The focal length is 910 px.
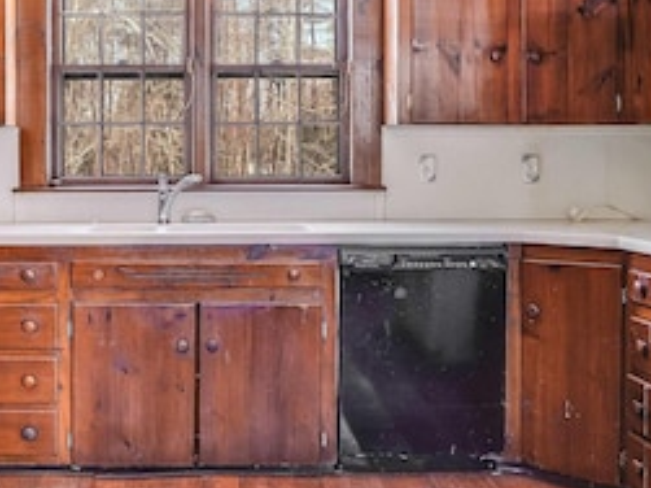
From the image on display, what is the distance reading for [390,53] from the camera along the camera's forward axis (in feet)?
13.2

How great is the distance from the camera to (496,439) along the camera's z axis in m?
3.65

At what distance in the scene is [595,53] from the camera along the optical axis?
4056 millimetres

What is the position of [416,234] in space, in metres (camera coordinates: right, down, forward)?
(0.33, -0.04, 3.55)

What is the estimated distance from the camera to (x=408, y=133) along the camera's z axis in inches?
165

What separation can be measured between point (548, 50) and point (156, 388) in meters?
2.17

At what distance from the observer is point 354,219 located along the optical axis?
4.15 metres

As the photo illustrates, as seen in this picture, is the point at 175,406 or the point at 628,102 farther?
the point at 628,102

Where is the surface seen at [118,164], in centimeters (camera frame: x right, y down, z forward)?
(-95, -36, 404)

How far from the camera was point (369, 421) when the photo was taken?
3561 mm

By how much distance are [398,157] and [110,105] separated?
1325mm

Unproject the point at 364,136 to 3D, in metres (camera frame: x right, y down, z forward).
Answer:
(0.16, -0.49, 4.19)

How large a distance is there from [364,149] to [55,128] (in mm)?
1407

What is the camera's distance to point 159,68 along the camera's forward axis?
403cm

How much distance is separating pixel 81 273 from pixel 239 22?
56.9 inches

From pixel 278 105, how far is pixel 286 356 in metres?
1.26

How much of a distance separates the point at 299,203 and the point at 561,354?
4.11 ft

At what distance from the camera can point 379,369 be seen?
356 centimetres

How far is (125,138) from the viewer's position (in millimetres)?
4049

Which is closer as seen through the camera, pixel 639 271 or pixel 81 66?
pixel 639 271
